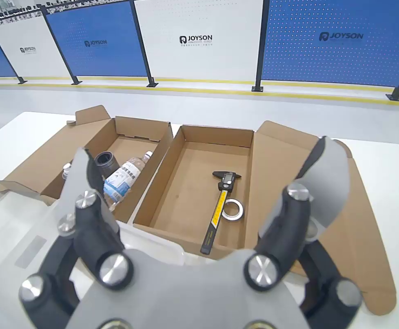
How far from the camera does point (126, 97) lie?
2.574m

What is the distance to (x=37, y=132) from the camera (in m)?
0.742

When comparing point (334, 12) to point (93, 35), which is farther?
point (93, 35)

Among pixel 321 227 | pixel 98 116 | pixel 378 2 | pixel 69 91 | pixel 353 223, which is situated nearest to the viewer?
pixel 321 227

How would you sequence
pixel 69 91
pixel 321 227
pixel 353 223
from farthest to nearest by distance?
1. pixel 69 91
2. pixel 353 223
3. pixel 321 227

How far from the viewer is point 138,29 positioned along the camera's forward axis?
7.294 ft

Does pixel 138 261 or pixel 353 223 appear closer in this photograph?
pixel 138 261

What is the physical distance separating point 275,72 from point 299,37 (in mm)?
435

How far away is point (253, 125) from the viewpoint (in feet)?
6.319

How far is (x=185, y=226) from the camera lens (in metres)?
0.448

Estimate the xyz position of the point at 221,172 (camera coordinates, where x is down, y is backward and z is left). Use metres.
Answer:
(0.022, -0.524, -0.057)

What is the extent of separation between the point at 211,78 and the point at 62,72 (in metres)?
2.716

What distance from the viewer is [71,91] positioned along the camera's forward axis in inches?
115.47

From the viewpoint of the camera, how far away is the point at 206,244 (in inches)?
13.86

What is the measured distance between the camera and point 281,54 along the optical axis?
2.060 metres

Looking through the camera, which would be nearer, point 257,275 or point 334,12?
point 257,275

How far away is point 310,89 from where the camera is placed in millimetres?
2252

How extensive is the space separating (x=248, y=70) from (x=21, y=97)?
3.785 m

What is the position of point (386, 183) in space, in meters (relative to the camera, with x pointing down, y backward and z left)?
(0.047, -0.468, -0.449)

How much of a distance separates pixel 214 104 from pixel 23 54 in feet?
12.113

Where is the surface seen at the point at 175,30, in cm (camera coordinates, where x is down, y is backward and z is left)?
(-160.5, -213.9, 28.1)

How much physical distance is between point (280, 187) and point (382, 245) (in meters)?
0.214

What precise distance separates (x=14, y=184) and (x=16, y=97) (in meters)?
3.962
